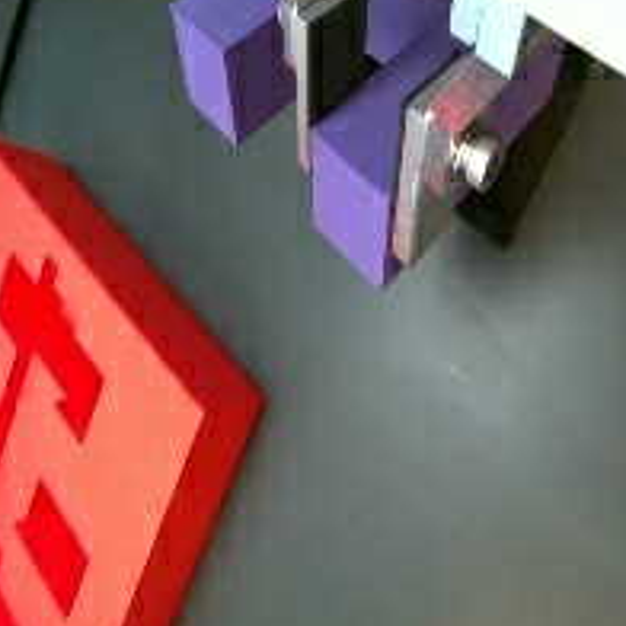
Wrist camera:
sensor-to-spot at pixel (145, 154) distance - 33.7 centimeters
nearest pick (the spot at pixel (30, 410), the spot at pixel (372, 292)) - the spot at pixel (372, 292)
straight-line distance the spot at pixel (180, 432) to the spot at pixel (372, 292) - 10.8 centimeters
depth of the spot at pixel (180, 432) - 24.7 centimeters
the spot at pixel (75, 68) or the spot at pixel (289, 573) in front - the spot at pixel (289, 573)
estimated 3D distance, the spot at pixel (145, 154) to the spot at pixel (75, 68) - 9.4 centimeters
